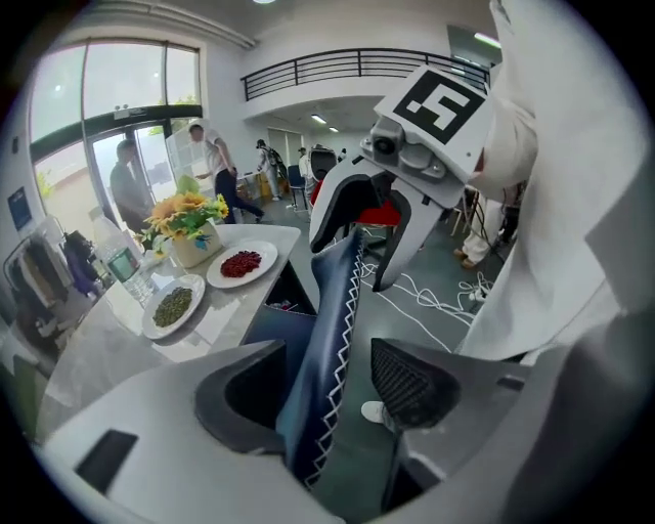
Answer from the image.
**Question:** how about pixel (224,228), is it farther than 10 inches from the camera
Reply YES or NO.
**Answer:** YES

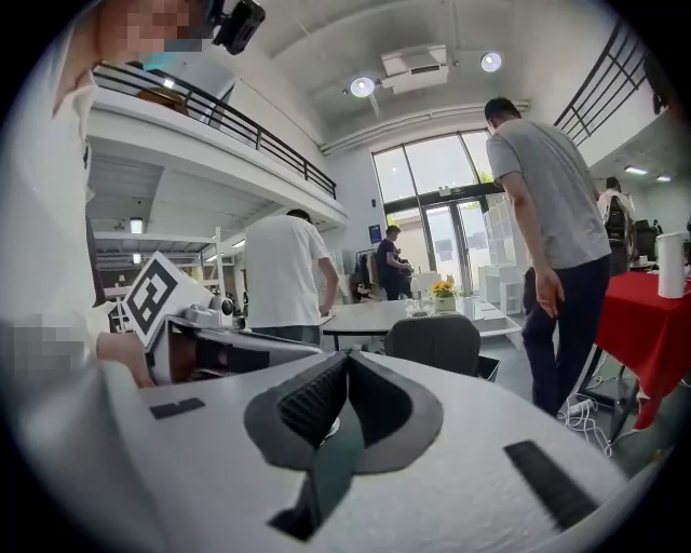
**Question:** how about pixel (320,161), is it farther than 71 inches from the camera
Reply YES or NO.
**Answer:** YES

